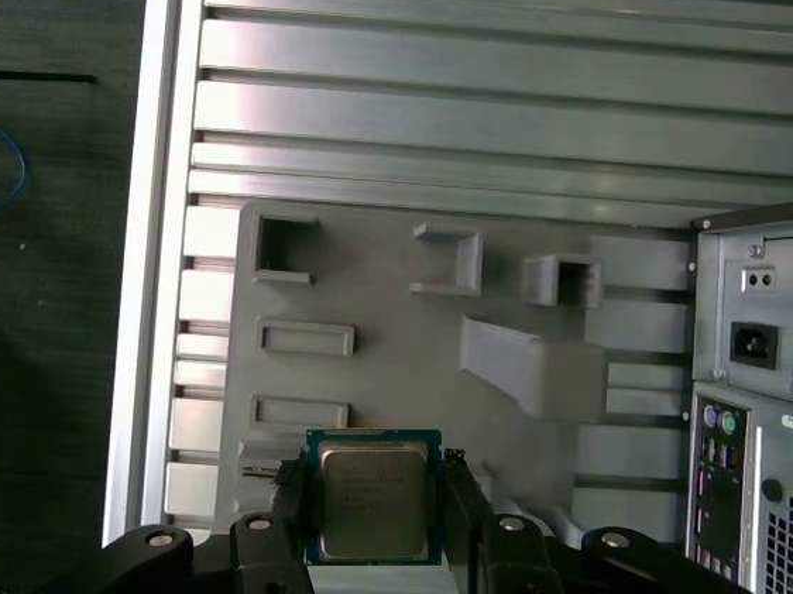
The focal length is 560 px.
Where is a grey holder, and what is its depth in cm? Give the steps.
Position in the image: (556, 378)
Endpoints: (524, 410), (539, 337)
Apparent size = sqrt((539 - 524)**2 + (410 - 337)**2) = 75 px
Real size ~ 2.8 cm
Distance = focal length * real size / apparent size = 560 * 2.8 / 75 = 20.9 cm
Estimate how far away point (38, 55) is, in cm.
122.1
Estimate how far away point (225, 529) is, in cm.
33.0
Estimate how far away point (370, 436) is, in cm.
15.3
